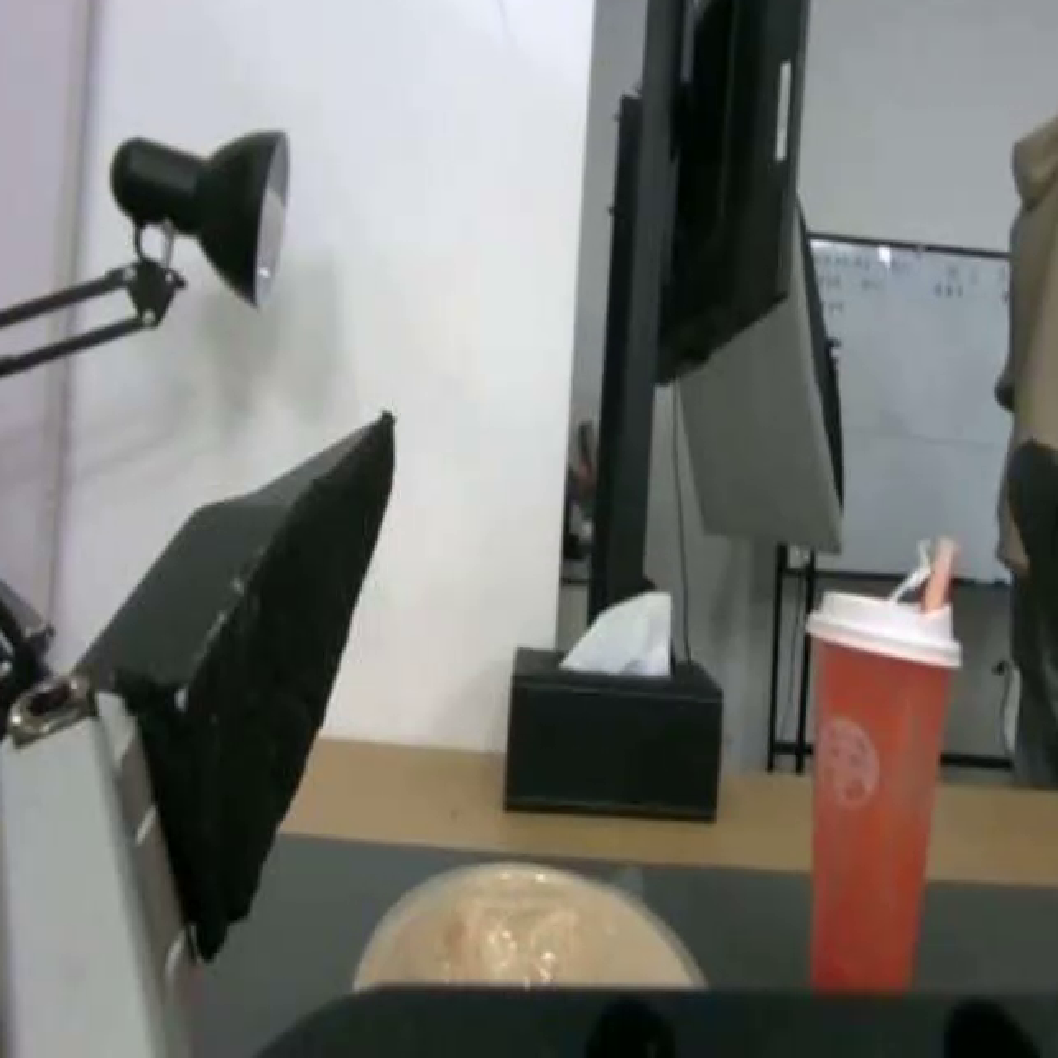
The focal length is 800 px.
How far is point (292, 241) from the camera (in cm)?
86.6
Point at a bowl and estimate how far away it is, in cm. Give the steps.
Pixel: (525, 927)
Edges: (376, 927), (666, 922)
Span in the image = sqrt((666 - 376)^2 + (927 - 922)^2) = 290 px
Physical span: about 14.2 cm
Depth = focal length * physical span / span in the image = 800 * 14.2 / 290 = 39.2 cm
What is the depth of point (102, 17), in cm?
84.3
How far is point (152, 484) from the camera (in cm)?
85.0
